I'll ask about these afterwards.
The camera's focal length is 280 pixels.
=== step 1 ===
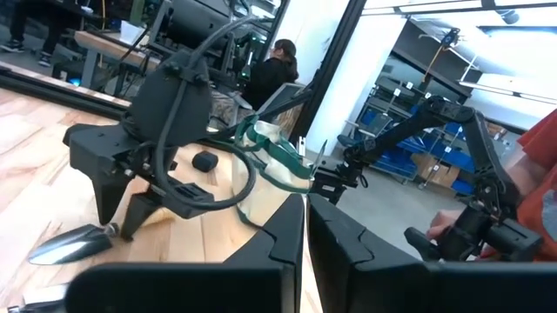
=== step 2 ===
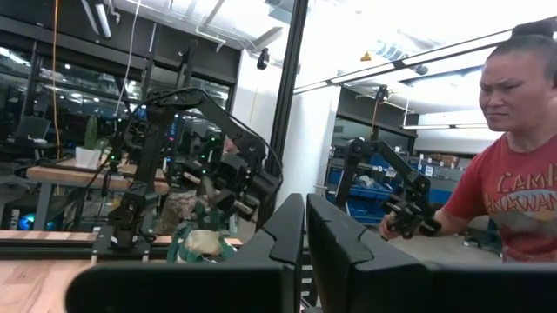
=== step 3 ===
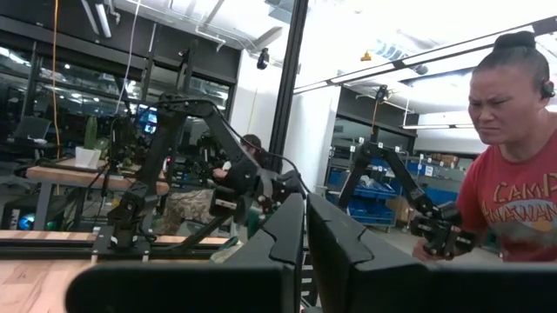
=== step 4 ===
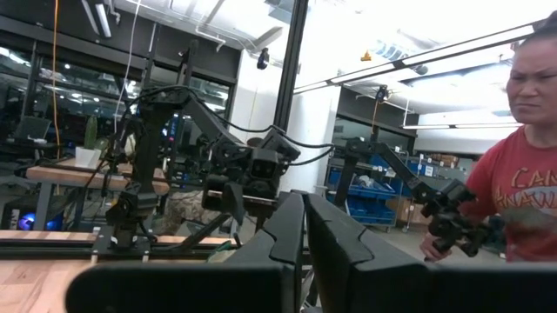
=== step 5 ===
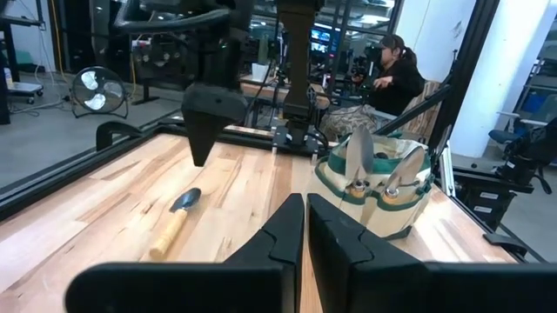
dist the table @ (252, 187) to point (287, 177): 10.2 cm
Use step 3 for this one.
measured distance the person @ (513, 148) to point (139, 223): 93.5 cm
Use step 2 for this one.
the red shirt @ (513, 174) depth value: 63.6 cm
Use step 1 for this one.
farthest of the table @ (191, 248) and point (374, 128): Point (374, 128)
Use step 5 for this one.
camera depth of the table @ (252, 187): 57.6 cm
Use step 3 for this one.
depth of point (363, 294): 5.3 cm
